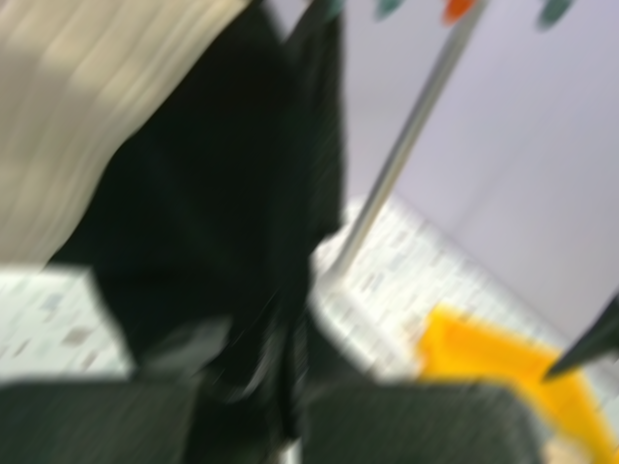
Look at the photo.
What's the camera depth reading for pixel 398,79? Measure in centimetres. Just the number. 68.6
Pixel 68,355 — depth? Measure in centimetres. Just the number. 38.2
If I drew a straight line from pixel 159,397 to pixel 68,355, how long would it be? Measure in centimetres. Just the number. 43.7
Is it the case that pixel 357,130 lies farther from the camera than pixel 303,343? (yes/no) Yes
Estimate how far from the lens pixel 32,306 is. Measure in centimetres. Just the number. 40.7
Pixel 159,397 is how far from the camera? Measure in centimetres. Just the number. 3.3
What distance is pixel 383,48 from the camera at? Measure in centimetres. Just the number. 61.1
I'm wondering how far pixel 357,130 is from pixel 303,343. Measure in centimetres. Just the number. 66.0
